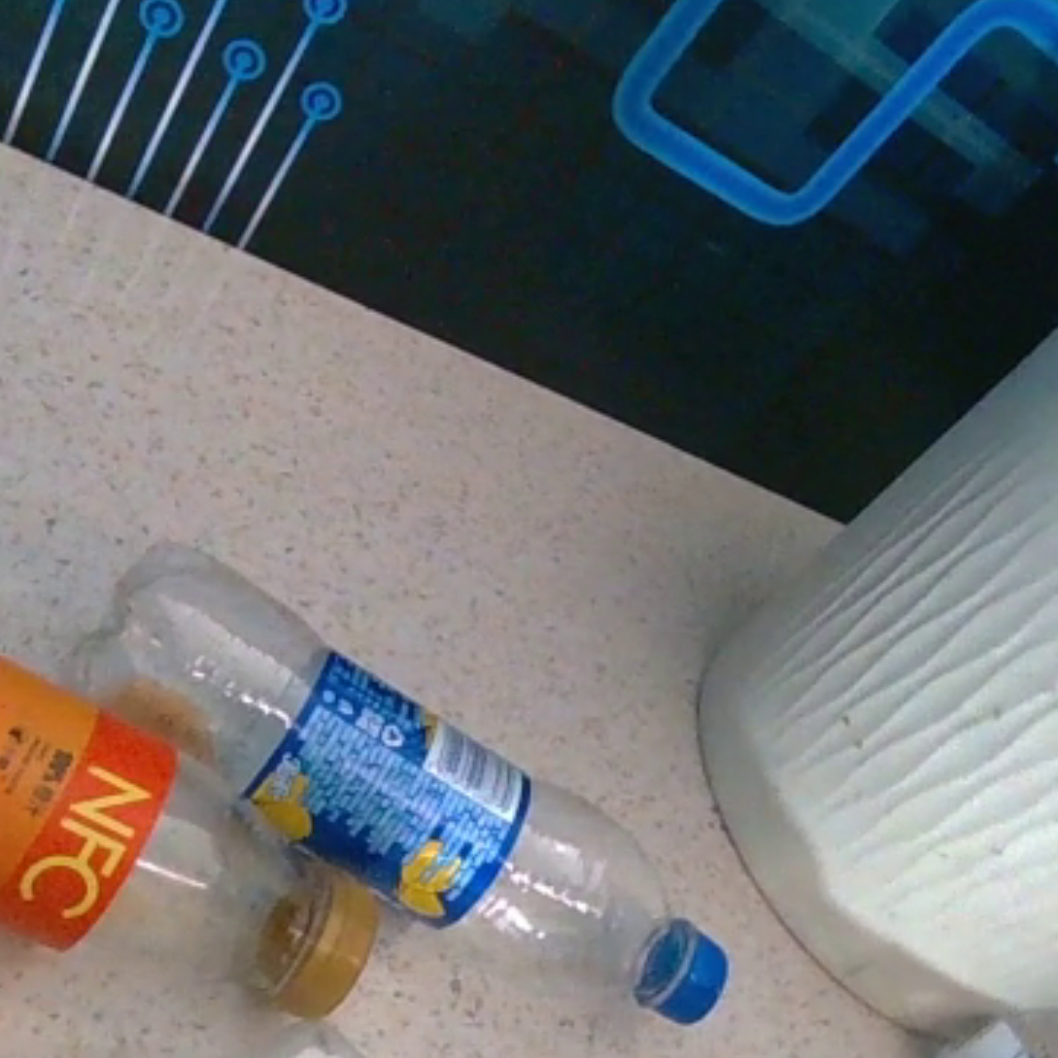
- the blue-labelled bottle at pixel <380, 788> distance from lens (centimetres): 33
- grip width for the gold cap at pixel <322, 928> (centimetres): 3
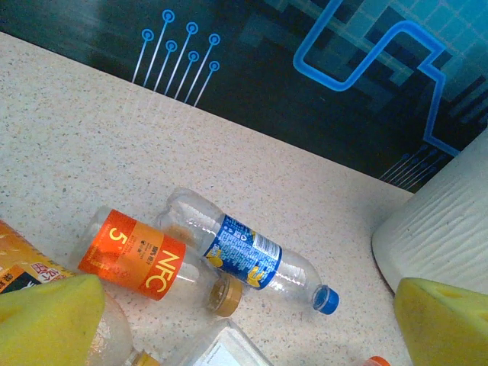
- the blue-labelled bottle distance from lens (centimetres): 31
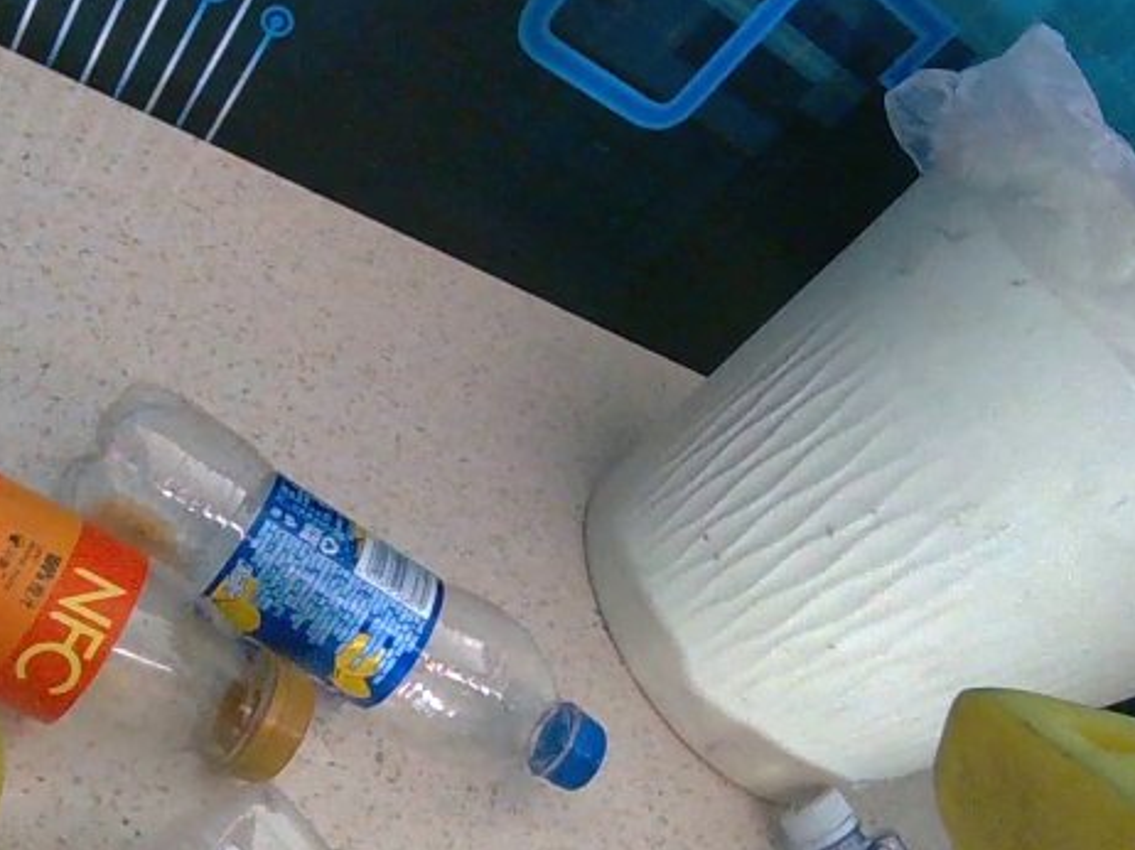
- the blue-labelled bottle at pixel <406, 642> distance from lens (centimetres): 34
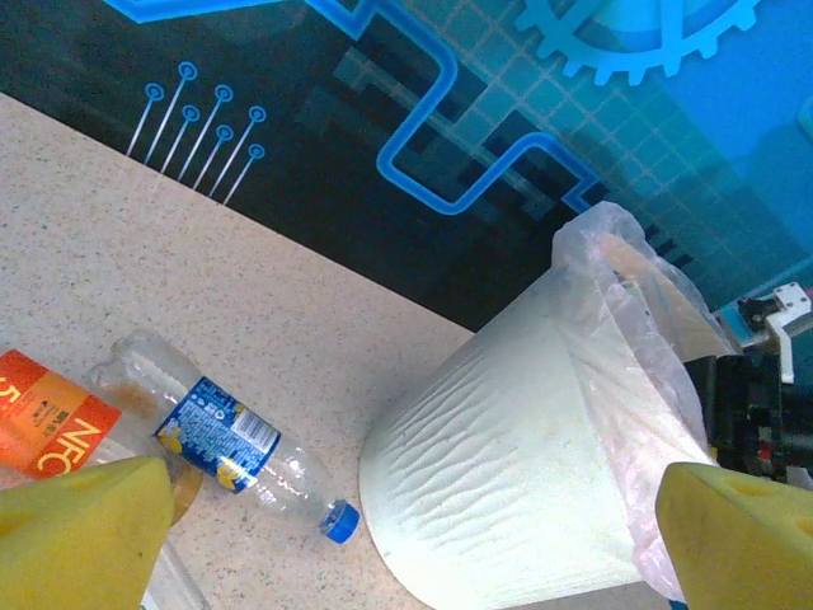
- the thin plastic liner distance from lens (centimetres): 30
